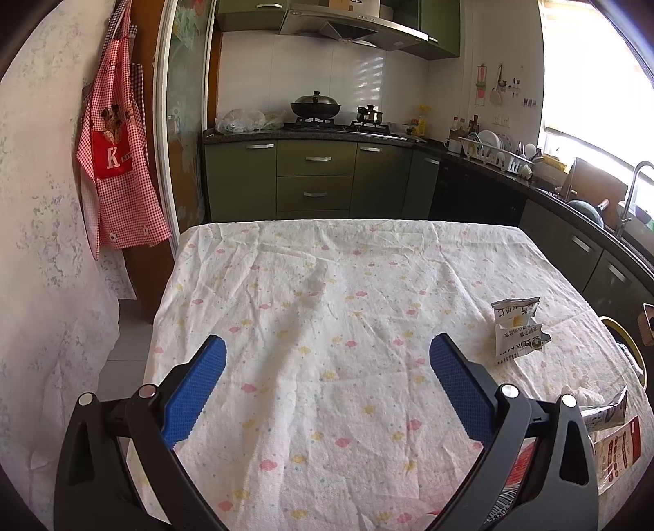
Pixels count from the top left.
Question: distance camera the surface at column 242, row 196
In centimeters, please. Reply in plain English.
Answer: Around 135 cm.

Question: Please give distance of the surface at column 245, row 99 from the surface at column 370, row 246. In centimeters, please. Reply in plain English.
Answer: About 174 cm, straight-line.

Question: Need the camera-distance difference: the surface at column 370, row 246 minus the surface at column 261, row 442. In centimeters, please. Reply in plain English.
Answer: by 20 cm

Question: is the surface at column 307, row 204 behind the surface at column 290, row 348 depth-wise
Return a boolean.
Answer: True

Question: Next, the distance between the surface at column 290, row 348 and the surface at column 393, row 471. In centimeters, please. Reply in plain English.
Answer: It's about 12 cm.

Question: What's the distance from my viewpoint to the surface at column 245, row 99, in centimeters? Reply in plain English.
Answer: About 144 cm from the camera.

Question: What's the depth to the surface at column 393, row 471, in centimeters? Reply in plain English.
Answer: Roughly 11 cm.

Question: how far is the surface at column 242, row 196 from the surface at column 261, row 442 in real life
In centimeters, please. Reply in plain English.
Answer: I get 141 cm.

